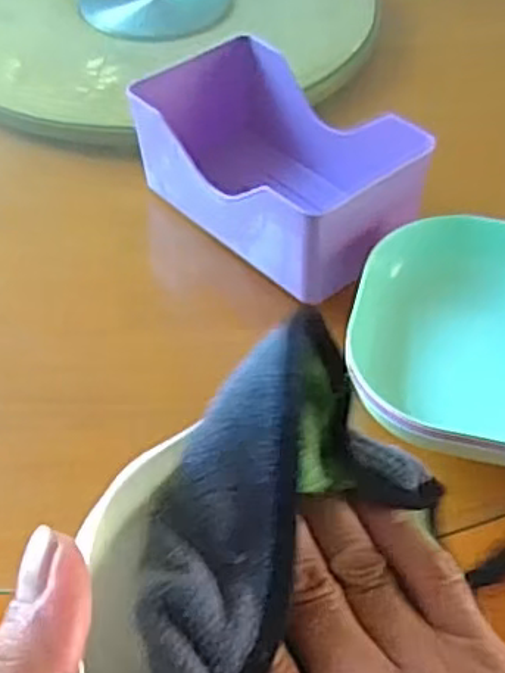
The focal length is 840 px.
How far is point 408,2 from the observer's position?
67.6 cm

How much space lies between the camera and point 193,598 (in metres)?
0.221

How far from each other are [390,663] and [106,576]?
0.285 ft

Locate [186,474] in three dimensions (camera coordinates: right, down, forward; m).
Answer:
(-0.019, 0.040, 0.239)

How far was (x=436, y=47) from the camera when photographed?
0.650 meters

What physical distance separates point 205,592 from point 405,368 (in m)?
0.184

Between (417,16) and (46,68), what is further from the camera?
(417,16)

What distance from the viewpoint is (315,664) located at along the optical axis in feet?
0.779

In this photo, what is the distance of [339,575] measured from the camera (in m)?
0.260

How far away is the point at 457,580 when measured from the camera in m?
0.258

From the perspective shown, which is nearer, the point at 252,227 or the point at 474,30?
the point at 252,227

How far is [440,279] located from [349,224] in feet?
0.168

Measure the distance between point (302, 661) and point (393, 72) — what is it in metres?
0.511

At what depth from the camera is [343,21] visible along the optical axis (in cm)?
62.3

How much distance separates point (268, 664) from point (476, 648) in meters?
0.067

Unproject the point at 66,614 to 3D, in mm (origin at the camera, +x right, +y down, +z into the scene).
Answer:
(-44, 66, 195)

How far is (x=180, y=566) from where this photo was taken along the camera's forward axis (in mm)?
227

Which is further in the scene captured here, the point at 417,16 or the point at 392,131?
the point at 417,16

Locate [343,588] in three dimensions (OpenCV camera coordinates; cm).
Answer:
(2.9, 7.9, 25.8)

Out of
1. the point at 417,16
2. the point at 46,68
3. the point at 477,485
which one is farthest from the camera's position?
the point at 417,16

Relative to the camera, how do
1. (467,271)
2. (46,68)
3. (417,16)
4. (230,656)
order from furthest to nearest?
(417,16) > (46,68) > (467,271) > (230,656)

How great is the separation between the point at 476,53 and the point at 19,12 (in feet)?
1.121

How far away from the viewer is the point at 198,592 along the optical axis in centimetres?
22.2
